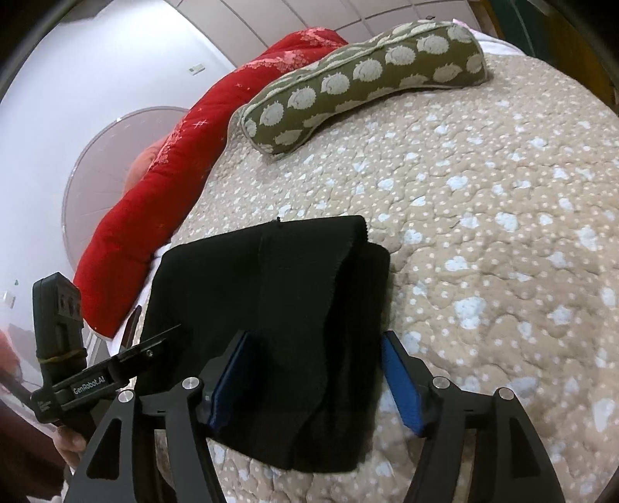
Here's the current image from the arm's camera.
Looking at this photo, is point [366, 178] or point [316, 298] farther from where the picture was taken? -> point [366, 178]
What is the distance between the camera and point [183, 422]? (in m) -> 0.051 m
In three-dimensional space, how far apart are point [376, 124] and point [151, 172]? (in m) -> 0.519 m
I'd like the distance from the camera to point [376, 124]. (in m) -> 0.250 m
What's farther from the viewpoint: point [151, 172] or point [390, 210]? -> point [151, 172]
